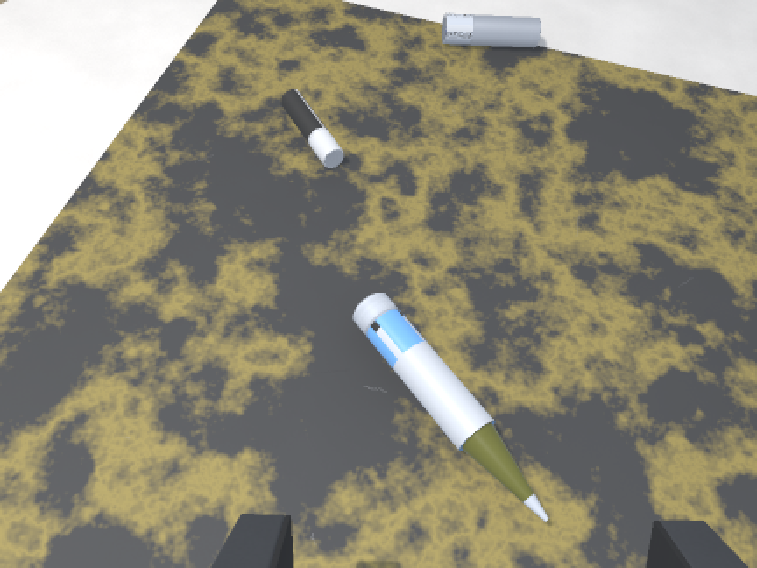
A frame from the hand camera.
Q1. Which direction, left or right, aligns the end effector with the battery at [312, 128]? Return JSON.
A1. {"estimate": "left"}

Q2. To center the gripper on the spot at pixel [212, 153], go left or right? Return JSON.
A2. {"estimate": "left"}

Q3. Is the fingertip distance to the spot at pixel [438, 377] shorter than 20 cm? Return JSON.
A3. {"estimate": true}

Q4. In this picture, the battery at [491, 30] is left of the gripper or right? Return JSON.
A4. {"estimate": "right"}

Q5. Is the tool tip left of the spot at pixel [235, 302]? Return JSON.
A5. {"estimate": false}

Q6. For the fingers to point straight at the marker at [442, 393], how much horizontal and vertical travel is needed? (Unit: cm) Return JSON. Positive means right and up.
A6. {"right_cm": -0.1, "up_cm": 0.4}

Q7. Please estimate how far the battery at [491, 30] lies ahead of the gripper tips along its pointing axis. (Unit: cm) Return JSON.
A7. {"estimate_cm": 24.2}

